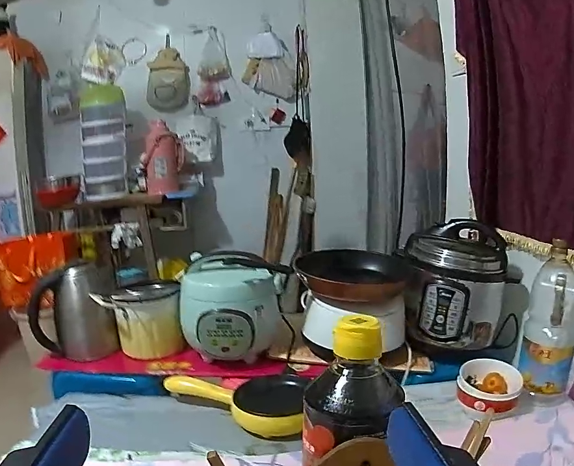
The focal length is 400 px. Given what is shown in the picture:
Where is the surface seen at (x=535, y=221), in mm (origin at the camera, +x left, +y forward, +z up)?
(-568, 791, 48)

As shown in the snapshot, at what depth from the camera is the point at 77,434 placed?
3.54 inches

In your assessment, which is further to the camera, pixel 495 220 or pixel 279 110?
pixel 279 110

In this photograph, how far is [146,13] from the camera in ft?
6.780

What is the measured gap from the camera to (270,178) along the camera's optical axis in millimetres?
2330

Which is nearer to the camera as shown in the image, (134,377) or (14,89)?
(134,377)

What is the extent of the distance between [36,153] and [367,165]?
6.319 feet

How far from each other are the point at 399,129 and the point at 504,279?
1524 millimetres

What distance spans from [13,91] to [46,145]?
461mm

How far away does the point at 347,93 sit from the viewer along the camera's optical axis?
209.6cm

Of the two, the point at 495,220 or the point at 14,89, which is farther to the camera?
the point at 14,89

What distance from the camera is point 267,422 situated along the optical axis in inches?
21.21

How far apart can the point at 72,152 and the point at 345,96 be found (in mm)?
1621

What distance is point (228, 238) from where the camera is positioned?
238.2 centimetres

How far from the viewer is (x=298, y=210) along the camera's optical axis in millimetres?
2289

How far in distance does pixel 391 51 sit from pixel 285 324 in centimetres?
178.1

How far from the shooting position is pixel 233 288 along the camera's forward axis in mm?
769

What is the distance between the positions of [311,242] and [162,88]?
1225 millimetres

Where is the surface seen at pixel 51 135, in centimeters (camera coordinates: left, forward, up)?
(141.6, 212.4, 66.2)

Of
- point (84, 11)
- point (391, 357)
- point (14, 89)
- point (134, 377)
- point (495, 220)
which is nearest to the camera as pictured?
point (134, 377)

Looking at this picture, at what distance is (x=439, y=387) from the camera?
26.91 inches

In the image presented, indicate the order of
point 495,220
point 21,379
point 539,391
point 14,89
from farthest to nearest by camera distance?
point 14,89, point 21,379, point 495,220, point 539,391

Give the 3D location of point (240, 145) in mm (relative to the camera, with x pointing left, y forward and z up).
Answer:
(260, 2277, 509)
